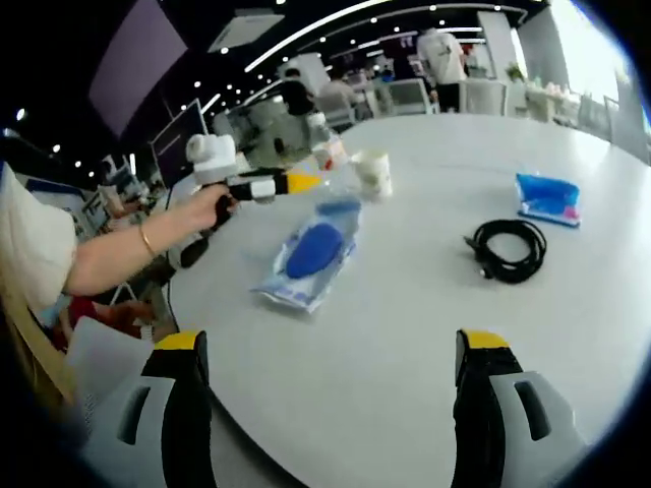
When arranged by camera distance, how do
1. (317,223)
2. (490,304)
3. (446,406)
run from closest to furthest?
(446,406)
(490,304)
(317,223)

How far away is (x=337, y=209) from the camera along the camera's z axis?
14.60 inches

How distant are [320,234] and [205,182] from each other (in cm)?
19.2

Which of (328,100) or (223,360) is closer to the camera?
(223,360)

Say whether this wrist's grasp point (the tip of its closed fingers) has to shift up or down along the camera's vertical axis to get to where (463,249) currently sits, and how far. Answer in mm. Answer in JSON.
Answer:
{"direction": "up", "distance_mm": 43}

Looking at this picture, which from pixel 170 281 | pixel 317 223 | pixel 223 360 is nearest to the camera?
pixel 223 360

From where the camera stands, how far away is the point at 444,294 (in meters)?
0.205

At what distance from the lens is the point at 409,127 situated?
0.704m

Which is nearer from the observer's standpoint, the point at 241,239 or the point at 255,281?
the point at 255,281

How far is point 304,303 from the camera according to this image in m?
0.242

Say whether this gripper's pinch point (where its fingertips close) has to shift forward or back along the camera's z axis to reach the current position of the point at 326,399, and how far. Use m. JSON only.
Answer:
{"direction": "forward", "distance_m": 0.035}

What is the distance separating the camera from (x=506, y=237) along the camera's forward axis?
0.715 feet

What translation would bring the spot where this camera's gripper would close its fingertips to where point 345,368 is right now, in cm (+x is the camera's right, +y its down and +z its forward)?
(0.4, 7.0, 5.5)

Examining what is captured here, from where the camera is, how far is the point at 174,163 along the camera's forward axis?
591 mm

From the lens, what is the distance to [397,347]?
7.17 inches

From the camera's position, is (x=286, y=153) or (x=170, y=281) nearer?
(x=170, y=281)

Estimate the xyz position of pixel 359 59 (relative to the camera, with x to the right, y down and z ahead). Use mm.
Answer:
(444, -2693, 2359)

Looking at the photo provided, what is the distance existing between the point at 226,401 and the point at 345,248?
0.842ft

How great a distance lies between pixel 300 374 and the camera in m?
0.191

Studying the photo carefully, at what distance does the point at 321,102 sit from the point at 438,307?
3.089 meters

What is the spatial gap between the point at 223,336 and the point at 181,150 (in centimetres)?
63.6

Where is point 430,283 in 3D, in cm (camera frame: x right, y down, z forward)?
(11.4, 4.9, 22.2)

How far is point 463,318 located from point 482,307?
1.00 inches

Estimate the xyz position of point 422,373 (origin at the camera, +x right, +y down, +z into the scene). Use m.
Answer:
(0.083, 0.119, 0.153)

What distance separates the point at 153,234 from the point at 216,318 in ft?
0.530

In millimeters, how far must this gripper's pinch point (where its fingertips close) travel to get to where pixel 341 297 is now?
126

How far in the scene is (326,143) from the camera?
37.6cm
